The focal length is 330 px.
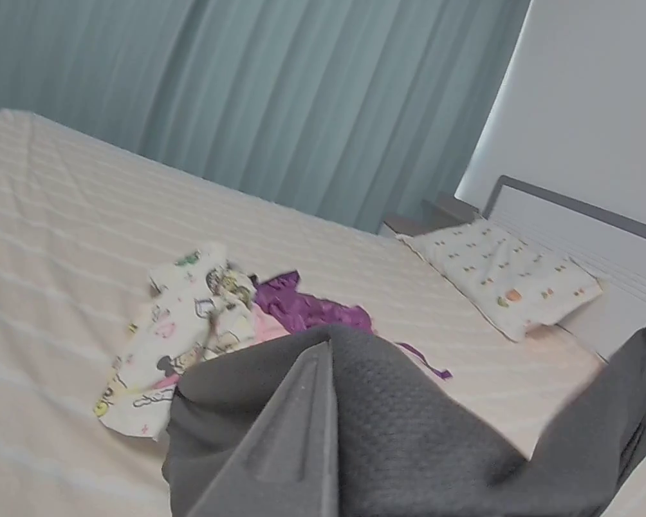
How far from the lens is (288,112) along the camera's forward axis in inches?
55.77

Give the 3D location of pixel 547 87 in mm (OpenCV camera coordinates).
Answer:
(1063, -756, 1224)

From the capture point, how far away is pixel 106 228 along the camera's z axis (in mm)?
588

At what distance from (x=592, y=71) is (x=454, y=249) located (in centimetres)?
98.0

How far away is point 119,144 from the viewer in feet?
4.35

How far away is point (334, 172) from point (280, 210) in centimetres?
51.0

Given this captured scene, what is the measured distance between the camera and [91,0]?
39.61 inches

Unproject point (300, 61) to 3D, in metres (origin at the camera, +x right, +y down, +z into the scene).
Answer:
(-0.110, -0.872, 1.321)

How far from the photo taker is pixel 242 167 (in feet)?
4.88

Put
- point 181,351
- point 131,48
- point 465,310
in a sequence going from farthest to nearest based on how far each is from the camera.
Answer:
point 131,48, point 465,310, point 181,351

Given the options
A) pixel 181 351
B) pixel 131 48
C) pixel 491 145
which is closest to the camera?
pixel 181 351

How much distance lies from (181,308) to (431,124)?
63.08 inches

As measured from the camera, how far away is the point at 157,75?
1.22 metres

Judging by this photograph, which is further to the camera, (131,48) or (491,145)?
(491,145)

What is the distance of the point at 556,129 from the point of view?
1.16 m

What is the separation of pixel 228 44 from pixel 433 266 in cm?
126.6

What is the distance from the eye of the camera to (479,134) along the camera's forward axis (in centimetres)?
164.8

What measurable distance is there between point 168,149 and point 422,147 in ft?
4.15

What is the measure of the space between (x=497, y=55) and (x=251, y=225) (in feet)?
5.31

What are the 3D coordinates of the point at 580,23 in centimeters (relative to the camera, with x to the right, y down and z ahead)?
(121.2, -102.6, 103.0)

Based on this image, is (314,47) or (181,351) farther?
(314,47)

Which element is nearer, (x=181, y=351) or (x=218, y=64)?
(x=181, y=351)

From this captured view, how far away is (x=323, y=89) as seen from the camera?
1.40 meters
